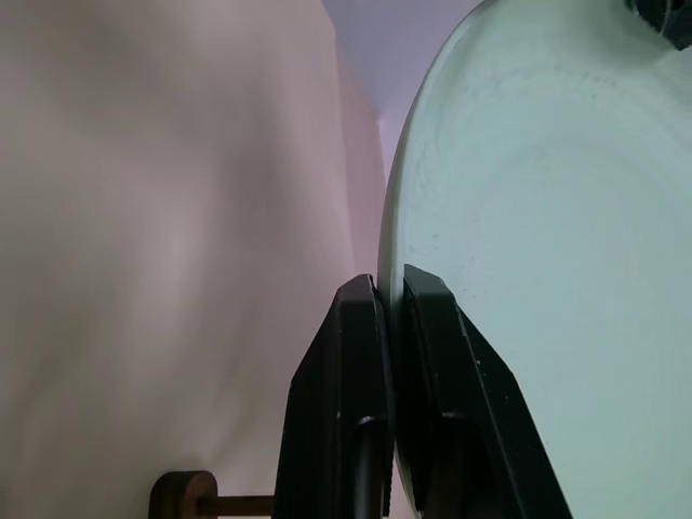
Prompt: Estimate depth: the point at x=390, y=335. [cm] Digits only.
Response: 7.6

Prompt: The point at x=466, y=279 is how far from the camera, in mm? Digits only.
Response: 116

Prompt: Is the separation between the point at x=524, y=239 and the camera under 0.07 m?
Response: no

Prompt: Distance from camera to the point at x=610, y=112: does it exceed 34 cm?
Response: no

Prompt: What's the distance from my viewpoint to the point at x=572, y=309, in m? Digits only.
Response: 0.128

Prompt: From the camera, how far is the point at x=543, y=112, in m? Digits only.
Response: 0.140

